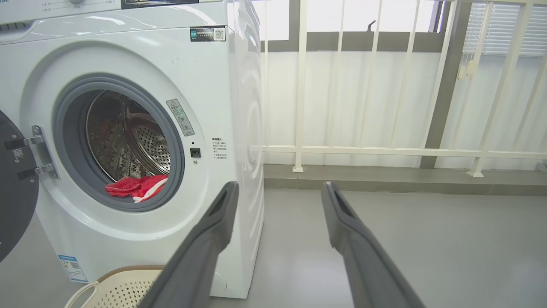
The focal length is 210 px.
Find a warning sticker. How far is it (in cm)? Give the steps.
Location: (173, 104)
Edges: (171, 100), (190, 135)
Span in pixels = √((190 - 171)² + (135 - 100)²) = 40 px
True span ≈ 8.4 cm
Depth = focal length · true span / span in pixels = 210 · 8.4 / 40 = 44.1 cm
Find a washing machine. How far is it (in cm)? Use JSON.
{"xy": [130, 84], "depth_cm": 44.5}
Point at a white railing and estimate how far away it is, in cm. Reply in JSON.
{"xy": [483, 153], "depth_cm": 127.0}
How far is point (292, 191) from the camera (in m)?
1.374
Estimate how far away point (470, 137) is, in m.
1.282
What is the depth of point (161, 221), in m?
0.567
